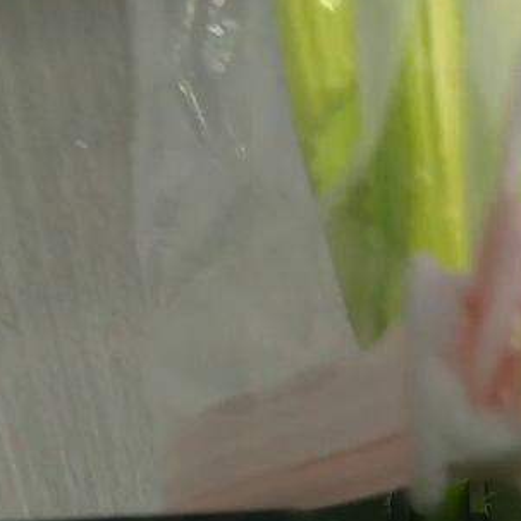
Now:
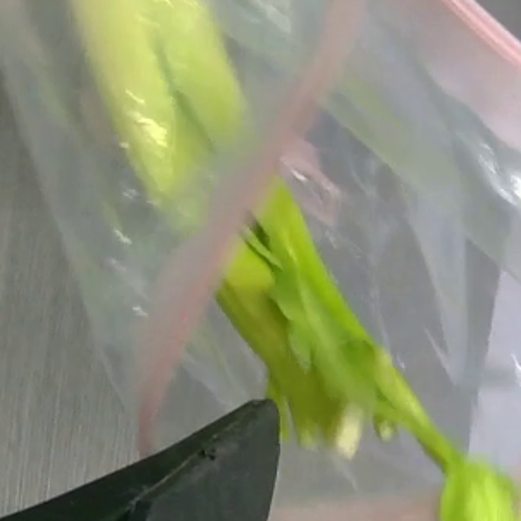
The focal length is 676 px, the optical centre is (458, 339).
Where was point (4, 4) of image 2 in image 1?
out of view
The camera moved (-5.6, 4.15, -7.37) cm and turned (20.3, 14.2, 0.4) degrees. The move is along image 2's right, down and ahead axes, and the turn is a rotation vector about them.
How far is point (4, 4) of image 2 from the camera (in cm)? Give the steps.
Match in image 1: out of view, so can't triangulate
Depth ≈ 25.1 cm
